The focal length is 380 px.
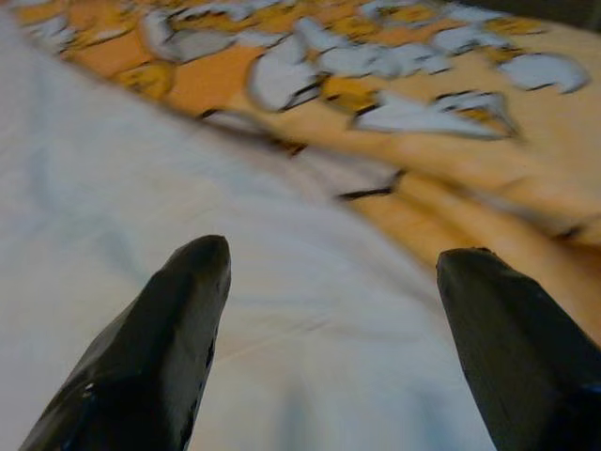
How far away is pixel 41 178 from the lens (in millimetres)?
331

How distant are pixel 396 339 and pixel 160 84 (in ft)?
1.302

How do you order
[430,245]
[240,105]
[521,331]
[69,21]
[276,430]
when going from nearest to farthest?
[521,331] → [276,430] → [430,245] → [240,105] → [69,21]

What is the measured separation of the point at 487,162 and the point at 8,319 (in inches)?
12.95

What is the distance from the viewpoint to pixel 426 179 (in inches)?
10.97

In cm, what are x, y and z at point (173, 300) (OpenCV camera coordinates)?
(-2.5, 1.4, 7.0)

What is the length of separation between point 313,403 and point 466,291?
139mm

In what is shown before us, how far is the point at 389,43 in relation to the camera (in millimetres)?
550

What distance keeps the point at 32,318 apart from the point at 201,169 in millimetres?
170

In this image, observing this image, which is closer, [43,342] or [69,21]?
[43,342]

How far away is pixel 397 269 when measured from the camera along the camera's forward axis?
25.6 centimetres

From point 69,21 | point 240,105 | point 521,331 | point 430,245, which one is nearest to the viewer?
point 521,331

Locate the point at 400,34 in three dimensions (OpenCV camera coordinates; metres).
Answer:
(0.147, -0.297, 0.588)

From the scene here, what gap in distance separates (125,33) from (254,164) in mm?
404

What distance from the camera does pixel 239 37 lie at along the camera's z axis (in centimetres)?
57.4

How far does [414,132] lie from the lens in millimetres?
304

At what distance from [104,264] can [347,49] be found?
1.388ft

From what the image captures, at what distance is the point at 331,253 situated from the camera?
267 millimetres

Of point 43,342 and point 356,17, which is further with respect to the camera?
point 356,17

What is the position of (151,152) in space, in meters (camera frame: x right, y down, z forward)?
(-0.147, -0.069, 0.360)

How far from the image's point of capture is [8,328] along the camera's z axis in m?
0.222

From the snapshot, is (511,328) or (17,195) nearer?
(511,328)

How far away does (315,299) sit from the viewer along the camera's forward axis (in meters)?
0.240
